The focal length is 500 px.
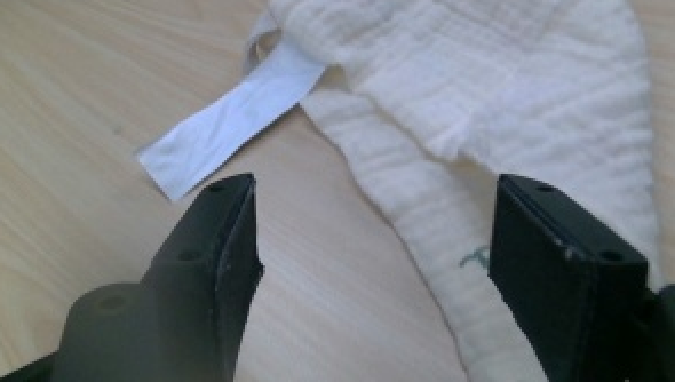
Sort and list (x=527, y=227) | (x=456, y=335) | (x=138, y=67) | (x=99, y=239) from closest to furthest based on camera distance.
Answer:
(x=527, y=227) → (x=456, y=335) → (x=99, y=239) → (x=138, y=67)

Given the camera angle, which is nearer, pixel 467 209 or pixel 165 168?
pixel 467 209

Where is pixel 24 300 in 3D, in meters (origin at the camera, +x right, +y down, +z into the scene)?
(-0.121, 0.042, 0.190)

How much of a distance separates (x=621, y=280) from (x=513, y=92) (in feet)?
0.45

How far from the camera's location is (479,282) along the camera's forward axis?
167mm

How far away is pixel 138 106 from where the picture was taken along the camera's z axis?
0.823ft

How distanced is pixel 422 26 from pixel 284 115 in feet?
0.27

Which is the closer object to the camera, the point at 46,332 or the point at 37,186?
the point at 46,332

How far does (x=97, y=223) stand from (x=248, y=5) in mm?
157

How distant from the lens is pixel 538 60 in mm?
203

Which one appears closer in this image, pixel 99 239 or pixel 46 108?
pixel 99 239

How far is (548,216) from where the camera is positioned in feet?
0.27

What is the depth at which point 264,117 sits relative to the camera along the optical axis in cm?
22.6

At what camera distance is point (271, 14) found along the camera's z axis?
23.5 centimetres

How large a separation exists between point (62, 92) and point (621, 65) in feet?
0.88

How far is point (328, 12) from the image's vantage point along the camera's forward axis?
0.23 m

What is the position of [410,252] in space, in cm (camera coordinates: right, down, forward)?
(2.6, 2.2, 17.8)

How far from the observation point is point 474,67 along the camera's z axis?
22.6cm

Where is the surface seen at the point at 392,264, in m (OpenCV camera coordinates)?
(0.019, 0.026, 0.176)

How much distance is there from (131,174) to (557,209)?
18.9 cm

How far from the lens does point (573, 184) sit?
159 millimetres

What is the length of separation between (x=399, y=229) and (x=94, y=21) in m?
0.25

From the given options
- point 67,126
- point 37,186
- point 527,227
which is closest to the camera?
point 527,227
